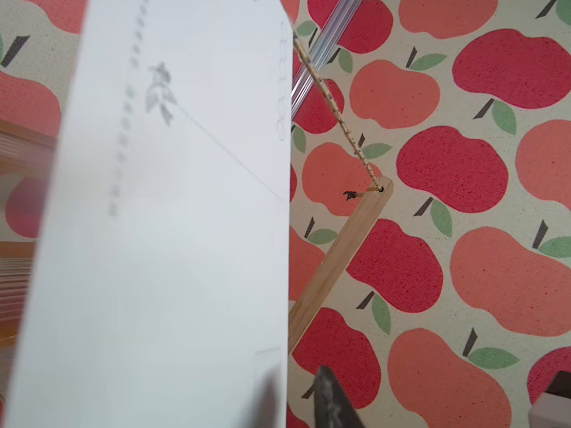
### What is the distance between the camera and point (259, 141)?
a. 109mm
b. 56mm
a. 109mm

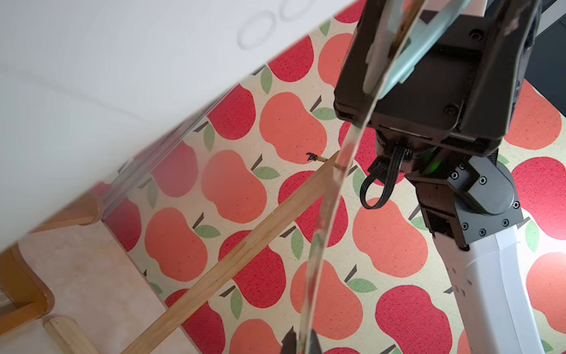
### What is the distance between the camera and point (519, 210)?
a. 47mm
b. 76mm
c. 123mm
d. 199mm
d. 199mm

